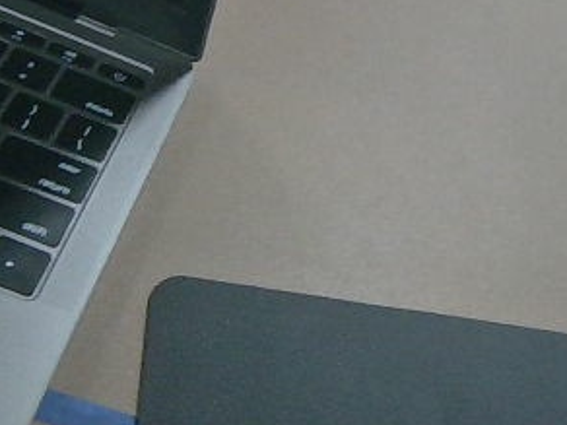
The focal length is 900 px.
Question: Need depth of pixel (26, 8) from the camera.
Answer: 340 mm.

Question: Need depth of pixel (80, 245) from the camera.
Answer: 292 mm.

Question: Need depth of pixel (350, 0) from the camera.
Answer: 409 mm.

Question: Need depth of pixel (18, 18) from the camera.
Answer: 337 mm.

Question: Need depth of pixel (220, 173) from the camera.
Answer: 333 mm.

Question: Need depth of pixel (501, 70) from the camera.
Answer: 414 mm.

